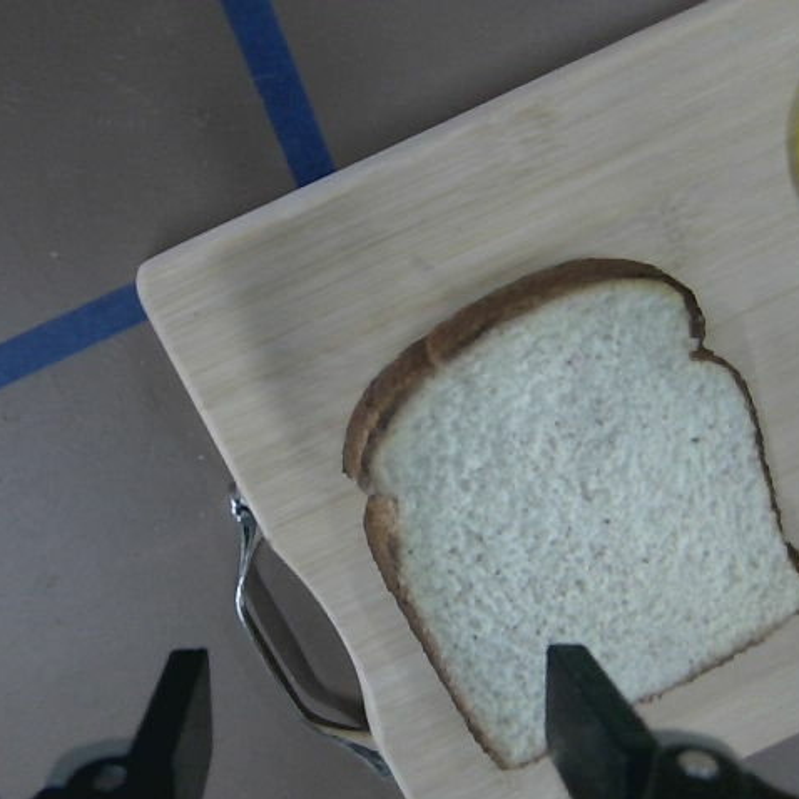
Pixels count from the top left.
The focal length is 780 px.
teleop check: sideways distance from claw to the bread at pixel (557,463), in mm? Right by 48 mm.
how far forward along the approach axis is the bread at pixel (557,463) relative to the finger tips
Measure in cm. 4.0 cm.
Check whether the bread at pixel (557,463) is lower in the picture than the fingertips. No.
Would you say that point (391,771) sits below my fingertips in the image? Yes.
